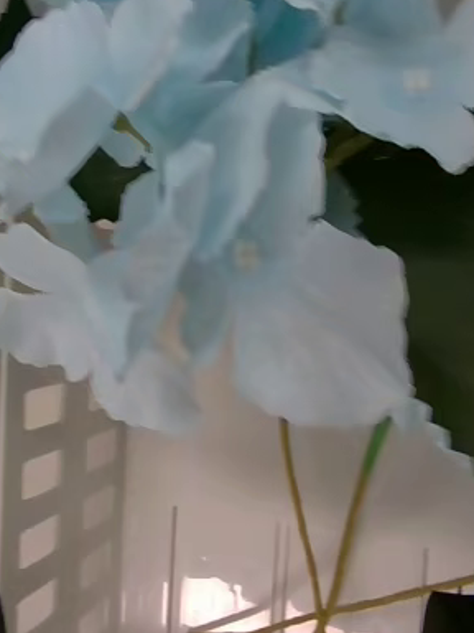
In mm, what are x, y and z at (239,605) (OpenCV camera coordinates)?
(1, 126, 286)

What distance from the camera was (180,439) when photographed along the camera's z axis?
0.291 metres

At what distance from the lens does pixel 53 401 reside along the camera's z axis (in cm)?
24.4

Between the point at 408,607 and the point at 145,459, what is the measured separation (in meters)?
0.126

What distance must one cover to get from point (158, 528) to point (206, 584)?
32mm

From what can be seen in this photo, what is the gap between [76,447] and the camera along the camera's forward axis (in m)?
0.261

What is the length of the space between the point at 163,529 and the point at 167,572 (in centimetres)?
1.9

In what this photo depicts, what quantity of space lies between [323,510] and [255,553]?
0.036 m

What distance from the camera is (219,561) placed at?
288 mm

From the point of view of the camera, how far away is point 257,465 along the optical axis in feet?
0.923

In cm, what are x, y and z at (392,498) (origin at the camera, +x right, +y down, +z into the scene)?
(6.3, 7.4, 26.6)

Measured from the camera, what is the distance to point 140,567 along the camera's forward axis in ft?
0.980

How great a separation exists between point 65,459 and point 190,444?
0.059 meters

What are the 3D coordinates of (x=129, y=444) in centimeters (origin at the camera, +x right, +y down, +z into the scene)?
(-5.0, 5.8, 29.7)

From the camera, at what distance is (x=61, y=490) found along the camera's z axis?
0.831 ft

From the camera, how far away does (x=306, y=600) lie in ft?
0.910

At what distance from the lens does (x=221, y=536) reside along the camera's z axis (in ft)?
0.943
